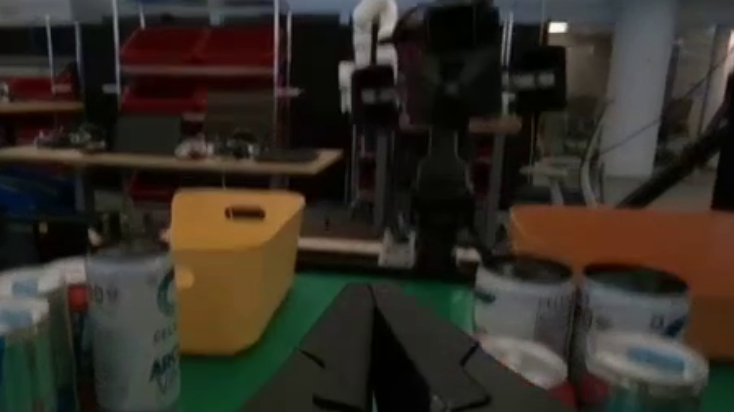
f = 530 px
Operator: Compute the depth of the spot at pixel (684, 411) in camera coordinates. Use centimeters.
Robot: 25 cm
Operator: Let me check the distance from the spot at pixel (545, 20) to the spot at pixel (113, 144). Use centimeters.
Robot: 339 cm
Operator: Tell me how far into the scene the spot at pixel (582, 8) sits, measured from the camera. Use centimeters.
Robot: 431 cm
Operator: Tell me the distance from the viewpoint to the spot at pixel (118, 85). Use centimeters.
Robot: 360 cm
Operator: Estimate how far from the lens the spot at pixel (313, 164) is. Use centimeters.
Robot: 264 cm
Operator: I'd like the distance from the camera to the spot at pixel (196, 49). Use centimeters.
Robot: 365 cm
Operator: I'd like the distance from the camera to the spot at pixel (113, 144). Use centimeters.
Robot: 271 cm
